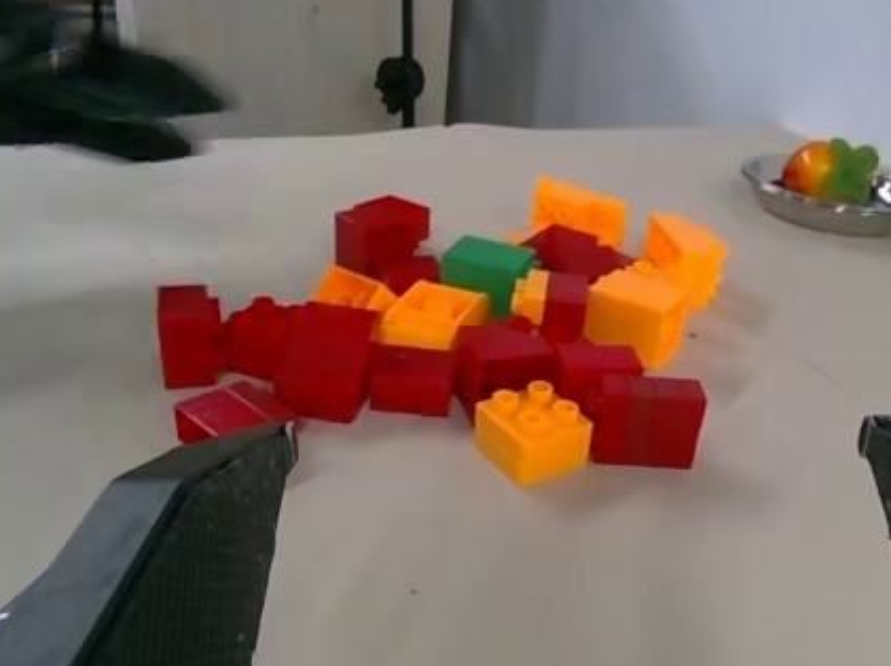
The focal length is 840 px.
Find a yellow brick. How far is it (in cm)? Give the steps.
Location: (530, 434)
Edges: (482, 452), (581, 414)
Apparent size = sqrt((581 - 482)**2 + (452 - 414)**2) = 106 px
Actual size ~ 3.9 cm
Distance from the camera = focal length * actual size / apparent size = 840 * 3.9 / 106 = 30.9 cm
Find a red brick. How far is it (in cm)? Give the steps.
Location: (646, 421)
Edges: (590, 419), (700, 424)
Apparent size = sqrt((700 - 590)**2 + (424 - 419)**2) = 110 px
Actual size ~ 4.1 cm
Distance from the camera = focal length * actual size / apparent size = 840 * 4.1 / 110 = 31.3 cm
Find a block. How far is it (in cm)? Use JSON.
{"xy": [487, 271], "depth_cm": 39.4}
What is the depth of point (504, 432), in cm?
30.2
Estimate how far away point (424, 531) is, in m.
0.274
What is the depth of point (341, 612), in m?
0.238
